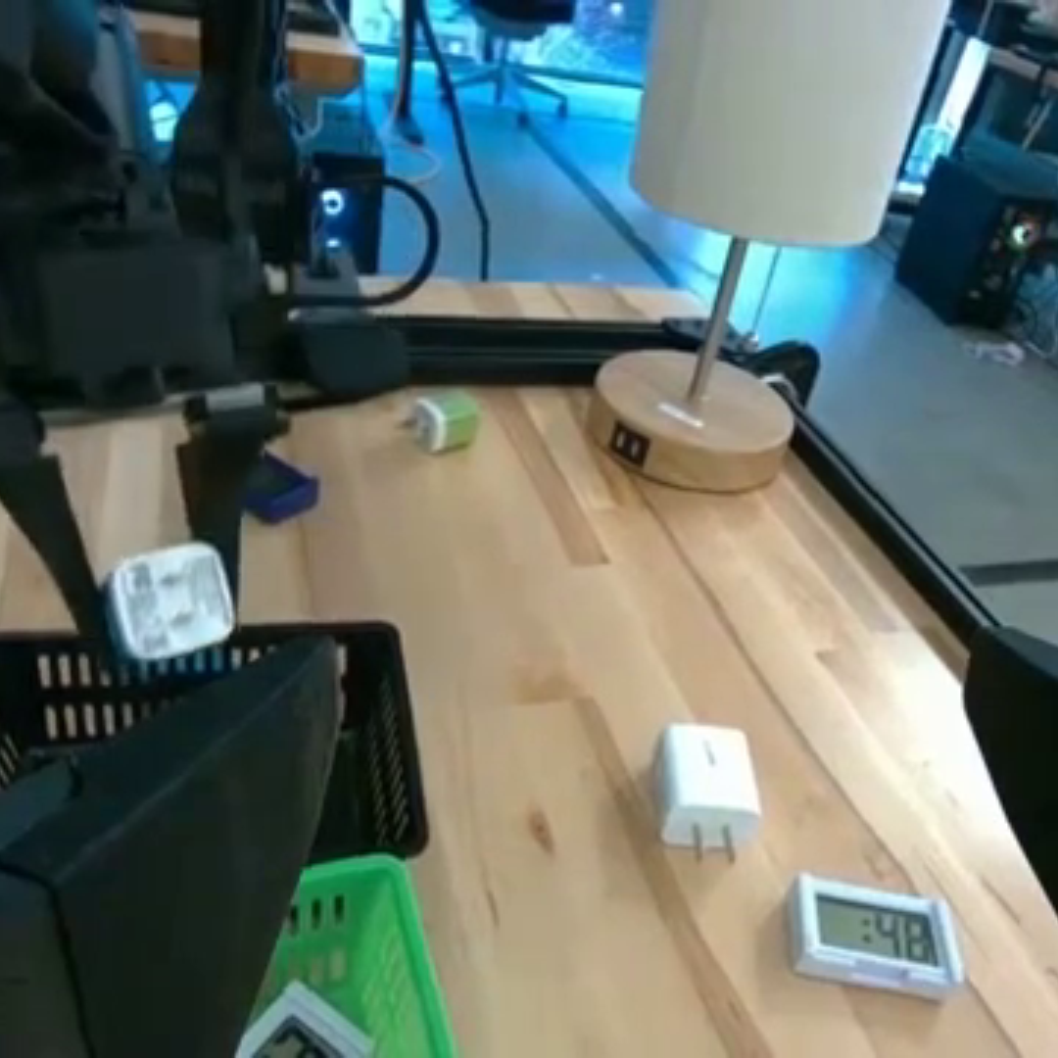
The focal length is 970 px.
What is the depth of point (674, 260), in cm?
338.9
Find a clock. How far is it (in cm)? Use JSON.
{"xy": [871, 938], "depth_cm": 36.3}
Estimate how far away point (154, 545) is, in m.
0.49
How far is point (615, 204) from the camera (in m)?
3.80
